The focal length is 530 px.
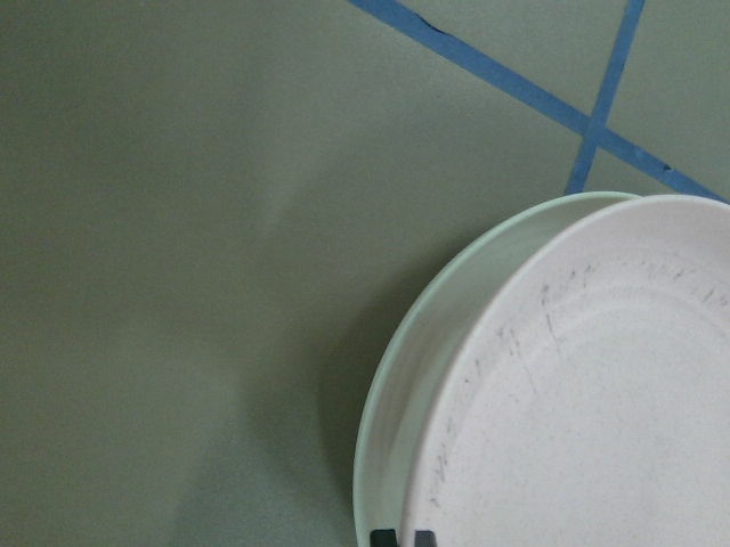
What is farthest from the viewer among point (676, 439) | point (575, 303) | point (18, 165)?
point (676, 439)

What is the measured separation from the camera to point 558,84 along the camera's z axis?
0.241 metres

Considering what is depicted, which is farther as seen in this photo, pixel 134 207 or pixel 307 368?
pixel 307 368

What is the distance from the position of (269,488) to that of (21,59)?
0.569 feet

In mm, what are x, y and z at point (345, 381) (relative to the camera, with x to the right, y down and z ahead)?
(-8, 43, 217)

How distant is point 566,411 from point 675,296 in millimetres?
71

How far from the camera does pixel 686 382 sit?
227 mm

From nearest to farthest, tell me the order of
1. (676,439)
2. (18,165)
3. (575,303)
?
(18,165)
(575,303)
(676,439)

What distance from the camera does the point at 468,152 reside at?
0.227 meters

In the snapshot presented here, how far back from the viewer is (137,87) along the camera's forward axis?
7.05 inches

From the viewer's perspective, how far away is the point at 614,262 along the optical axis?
202 mm

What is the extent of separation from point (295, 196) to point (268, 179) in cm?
1.2

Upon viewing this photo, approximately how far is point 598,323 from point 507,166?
3.05 inches

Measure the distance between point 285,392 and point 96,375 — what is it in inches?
2.67

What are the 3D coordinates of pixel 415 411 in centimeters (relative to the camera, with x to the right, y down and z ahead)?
(1.7, 4.5, 17.5)

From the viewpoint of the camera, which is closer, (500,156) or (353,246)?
(353,246)

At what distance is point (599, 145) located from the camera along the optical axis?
0.253m

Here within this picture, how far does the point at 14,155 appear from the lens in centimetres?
16.9

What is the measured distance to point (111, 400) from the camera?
186 millimetres

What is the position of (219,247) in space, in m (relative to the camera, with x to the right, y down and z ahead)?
(-0.053, -0.011, 0.194)

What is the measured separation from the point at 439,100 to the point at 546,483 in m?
0.157

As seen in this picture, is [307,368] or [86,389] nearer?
[86,389]

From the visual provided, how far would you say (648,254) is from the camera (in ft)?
0.679
